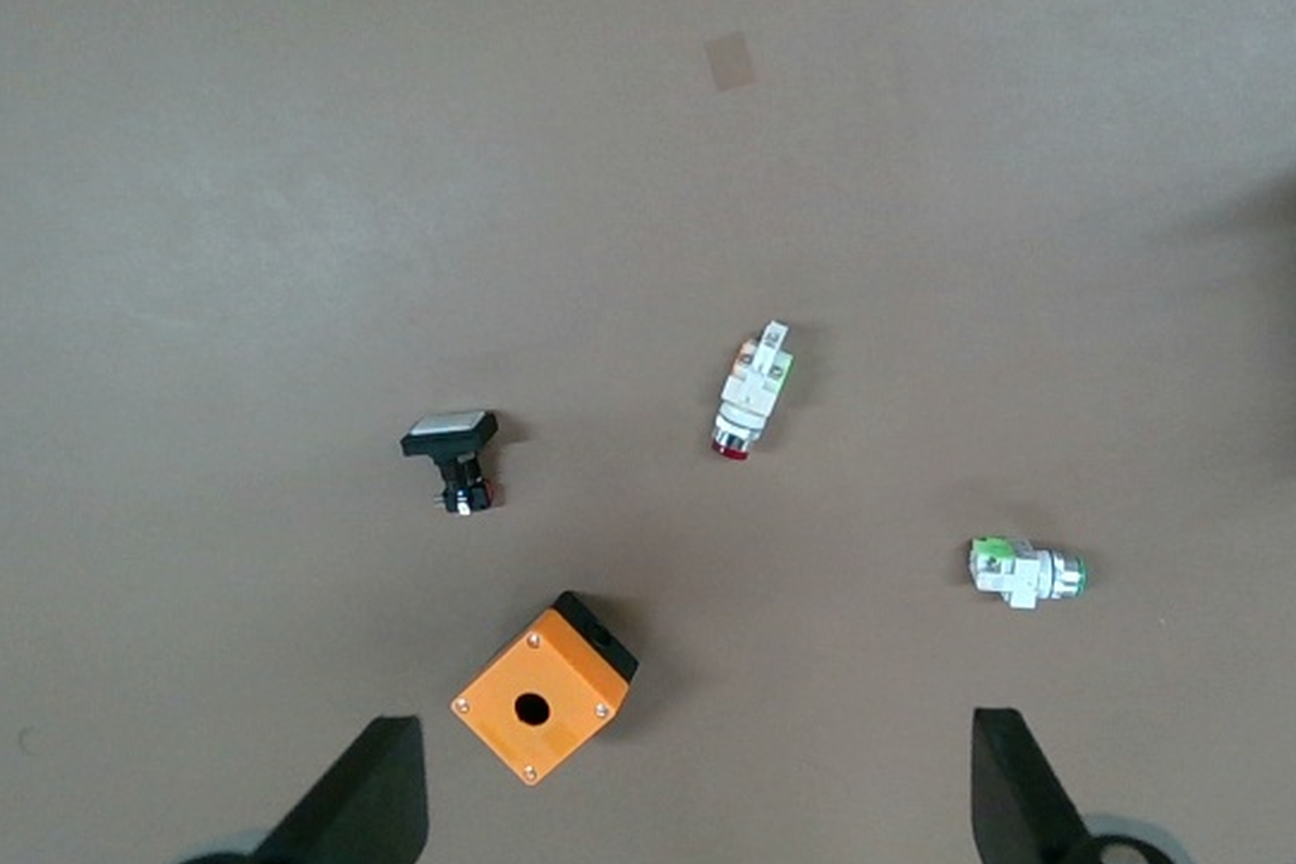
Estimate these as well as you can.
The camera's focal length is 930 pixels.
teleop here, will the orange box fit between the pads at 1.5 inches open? no
